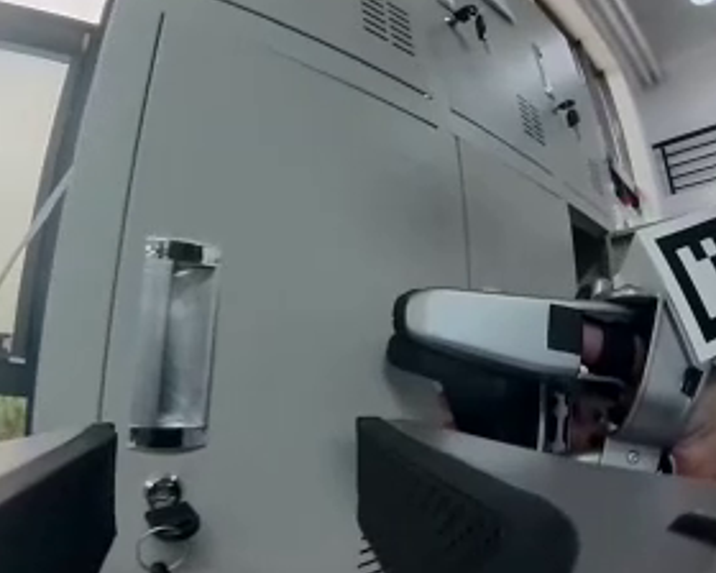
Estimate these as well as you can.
**Question:** Which object, the spot at pixel column 239, row 341 or the spot at pixel column 303, row 16, has more distance to the camera?
**Answer:** The spot at pixel column 303, row 16 is further.

**Question:** Which sits closer to the camera, the spot at pixel column 369, row 290 or the spot at pixel column 236, row 113, in this frame?
**Answer:** The spot at pixel column 236, row 113 is closest.

**Question:** is the spot at pixel column 200, row 272 more distant from the lens than the spot at pixel column 425, row 113
**Answer:** No

**Question:** camera to the spot at pixel column 218, row 400 distance pls
**Answer:** The spot at pixel column 218, row 400 sits about 7.7 inches away.

**Question:** distance the spot at pixel column 303, row 16 and the spot at pixel column 236, row 113
**Answer:** 5.0 inches or so.

**Question:** Taking depth into account, what's the distance between the spot at pixel column 218, row 400 and the spot at pixel column 425, row 113?
**Answer:** Just about 12.1 inches.

**Question:** What's the distance between the spot at pixel column 369, row 290 and the spot at pixel column 239, row 341?
**Answer:** Close to 4.1 inches.

